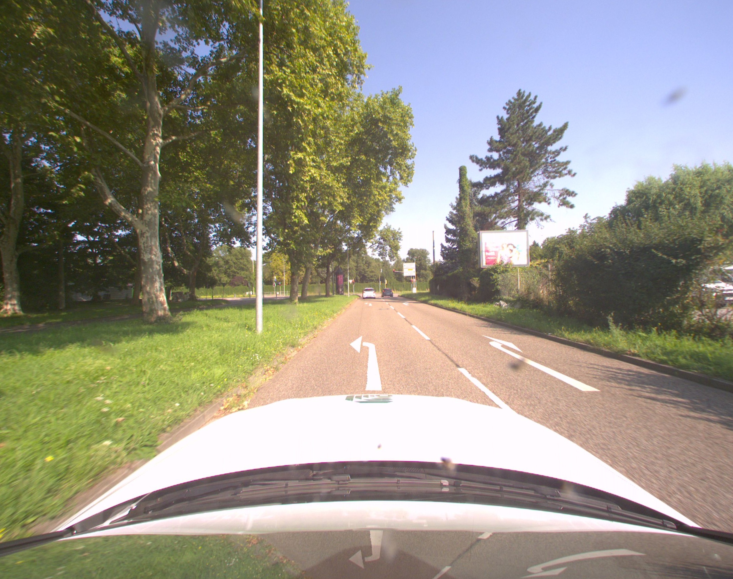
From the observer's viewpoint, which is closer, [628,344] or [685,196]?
[628,344]

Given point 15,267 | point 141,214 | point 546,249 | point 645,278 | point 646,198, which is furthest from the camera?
point 546,249

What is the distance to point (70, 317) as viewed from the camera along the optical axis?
18.6 m

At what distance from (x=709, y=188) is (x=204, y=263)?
178 ft

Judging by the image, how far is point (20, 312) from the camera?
1853 cm

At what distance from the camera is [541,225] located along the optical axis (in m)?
27.1

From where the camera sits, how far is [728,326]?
5.91m

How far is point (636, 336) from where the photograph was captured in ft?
21.3

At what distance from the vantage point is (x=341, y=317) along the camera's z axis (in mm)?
14520

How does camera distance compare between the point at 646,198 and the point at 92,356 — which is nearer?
the point at 92,356

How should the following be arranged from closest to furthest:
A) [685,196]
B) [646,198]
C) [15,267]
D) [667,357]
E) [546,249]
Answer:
[667,357] < [15,267] < [685,196] < [646,198] < [546,249]

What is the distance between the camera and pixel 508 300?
16653 mm

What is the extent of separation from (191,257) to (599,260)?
41.8 meters

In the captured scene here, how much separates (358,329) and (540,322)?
6299mm

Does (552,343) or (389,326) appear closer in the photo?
(552,343)

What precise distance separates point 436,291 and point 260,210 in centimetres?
3659

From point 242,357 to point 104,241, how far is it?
42.9 m

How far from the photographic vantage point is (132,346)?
18.1ft

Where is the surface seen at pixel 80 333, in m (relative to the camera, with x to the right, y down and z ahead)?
(-8.18, 1.25, 8.22)

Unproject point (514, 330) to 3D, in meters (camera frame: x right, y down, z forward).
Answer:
(4.97, 1.35, 9.66)

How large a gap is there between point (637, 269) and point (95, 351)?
12338 millimetres

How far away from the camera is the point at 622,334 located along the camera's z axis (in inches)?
279

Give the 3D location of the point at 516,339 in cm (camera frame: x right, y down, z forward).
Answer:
(421, 137, 814)
